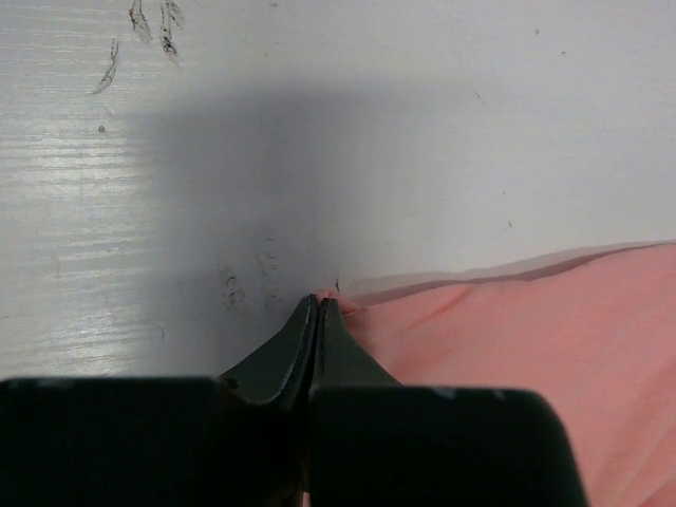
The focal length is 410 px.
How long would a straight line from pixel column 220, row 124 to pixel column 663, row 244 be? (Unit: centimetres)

21.8

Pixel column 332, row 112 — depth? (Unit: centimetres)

14.0

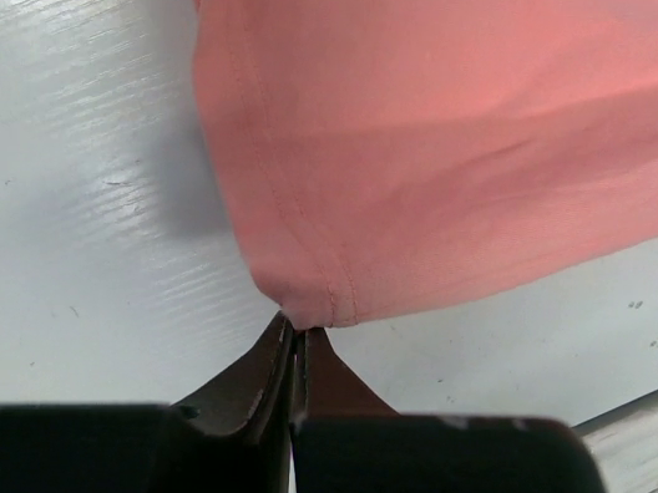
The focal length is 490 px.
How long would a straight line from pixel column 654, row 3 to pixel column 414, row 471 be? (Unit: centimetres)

21.3

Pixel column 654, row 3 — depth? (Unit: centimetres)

18.0

